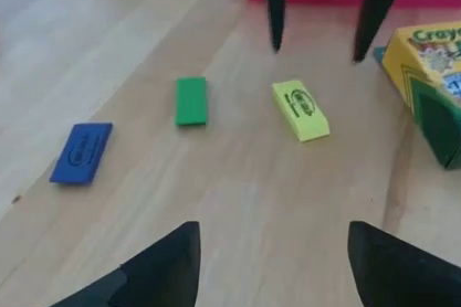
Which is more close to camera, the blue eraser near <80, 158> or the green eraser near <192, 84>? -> The blue eraser
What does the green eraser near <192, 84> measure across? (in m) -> 0.02 meters
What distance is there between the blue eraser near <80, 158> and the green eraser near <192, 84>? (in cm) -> 9 centimeters
